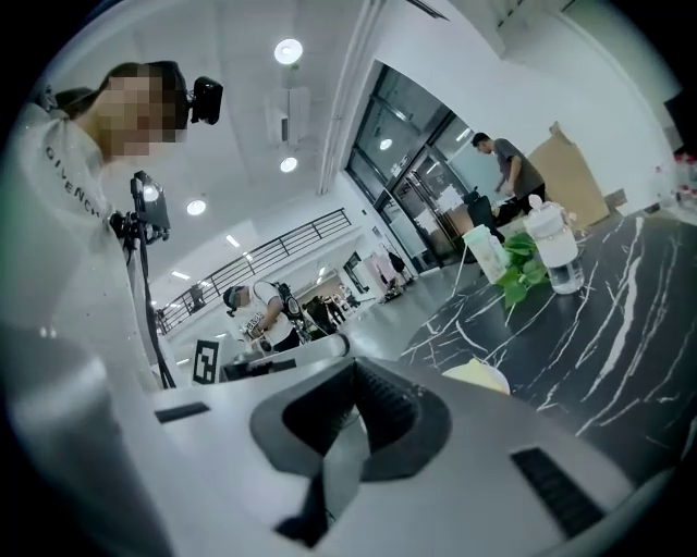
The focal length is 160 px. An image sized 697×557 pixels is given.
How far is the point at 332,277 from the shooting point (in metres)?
5.79

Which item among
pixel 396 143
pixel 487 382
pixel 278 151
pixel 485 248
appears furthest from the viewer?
pixel 278 151

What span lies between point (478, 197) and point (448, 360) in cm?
233.8

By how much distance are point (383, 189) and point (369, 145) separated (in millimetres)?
1303

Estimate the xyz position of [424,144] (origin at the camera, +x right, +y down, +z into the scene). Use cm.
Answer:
(143.0, -269.7, 266.2)

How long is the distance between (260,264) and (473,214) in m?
5.28

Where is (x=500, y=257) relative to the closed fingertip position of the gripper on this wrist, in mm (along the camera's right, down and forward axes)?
(451, -112, 294)

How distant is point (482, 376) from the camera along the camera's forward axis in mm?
204

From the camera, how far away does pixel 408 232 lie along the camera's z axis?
446.4cm

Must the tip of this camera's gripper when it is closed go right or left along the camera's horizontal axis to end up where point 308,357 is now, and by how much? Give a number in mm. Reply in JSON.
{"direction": "left", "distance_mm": 38}

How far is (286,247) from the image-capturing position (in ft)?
16.17

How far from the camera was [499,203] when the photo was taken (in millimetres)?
2058

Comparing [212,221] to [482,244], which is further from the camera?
[212,221]

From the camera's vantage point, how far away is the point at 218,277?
14.152 ft

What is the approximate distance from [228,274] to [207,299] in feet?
3.37

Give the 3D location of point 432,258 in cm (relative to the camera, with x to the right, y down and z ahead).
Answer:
(215.9, -50.3, 422.9)

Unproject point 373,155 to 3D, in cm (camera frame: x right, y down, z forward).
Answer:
(53.0, -333.7, 389.9)

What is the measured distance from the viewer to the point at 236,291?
1368 mm

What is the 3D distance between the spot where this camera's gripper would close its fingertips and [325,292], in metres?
5.61

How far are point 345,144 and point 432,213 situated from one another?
307.1 cm

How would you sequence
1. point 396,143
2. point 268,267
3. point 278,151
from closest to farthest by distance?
1. point 396,143
2. point 278,151
3. point 268,267

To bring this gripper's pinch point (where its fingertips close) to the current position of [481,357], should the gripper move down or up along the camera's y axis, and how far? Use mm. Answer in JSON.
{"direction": "down", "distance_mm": 101}

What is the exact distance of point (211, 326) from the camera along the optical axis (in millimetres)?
3710

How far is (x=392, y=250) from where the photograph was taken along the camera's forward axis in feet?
15.98

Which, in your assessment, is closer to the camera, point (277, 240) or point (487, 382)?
point (487, 382)

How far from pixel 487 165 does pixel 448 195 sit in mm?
1033
